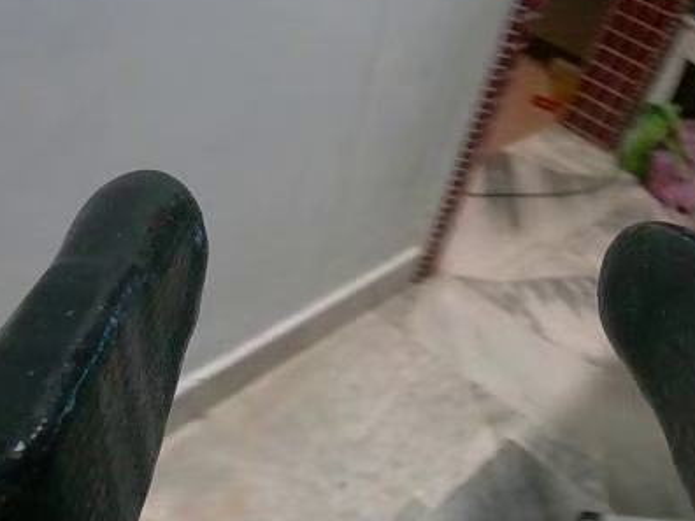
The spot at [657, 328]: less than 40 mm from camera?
no
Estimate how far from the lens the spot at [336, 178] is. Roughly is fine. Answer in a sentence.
The distance from the camera to the spot at [336, 178] is 942 mm.
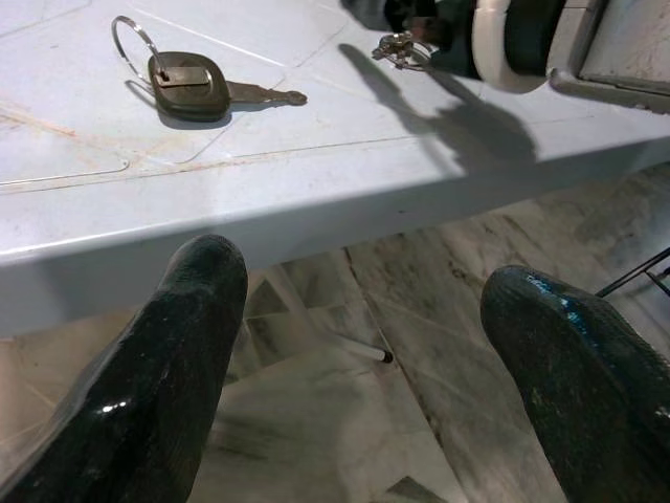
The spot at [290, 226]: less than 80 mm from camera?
no
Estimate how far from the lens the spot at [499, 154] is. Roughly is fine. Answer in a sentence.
The distance from the camera to the spot at [499, 154] is 244 mm.
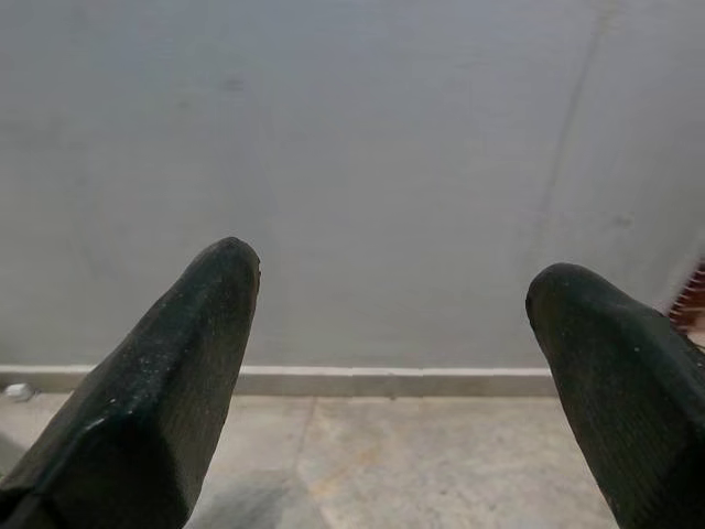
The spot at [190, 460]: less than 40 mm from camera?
no
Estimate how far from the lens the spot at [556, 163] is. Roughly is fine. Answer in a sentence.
The distance from the camera to the spot at [556, 163] is 660 mm.
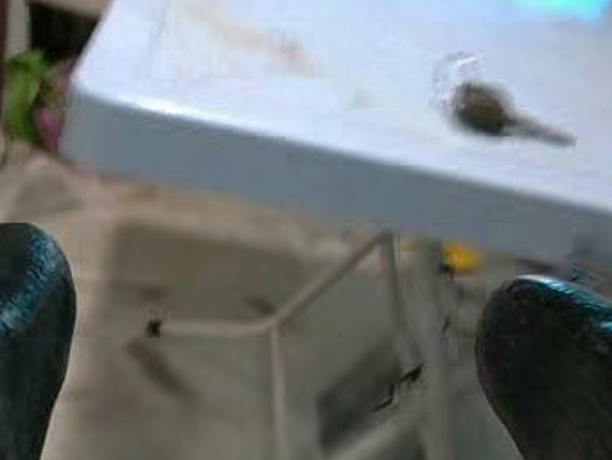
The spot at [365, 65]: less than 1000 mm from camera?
yes
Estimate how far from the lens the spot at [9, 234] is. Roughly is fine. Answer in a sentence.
The distance from the camera to the spot at [9, 234] is 93 mm.
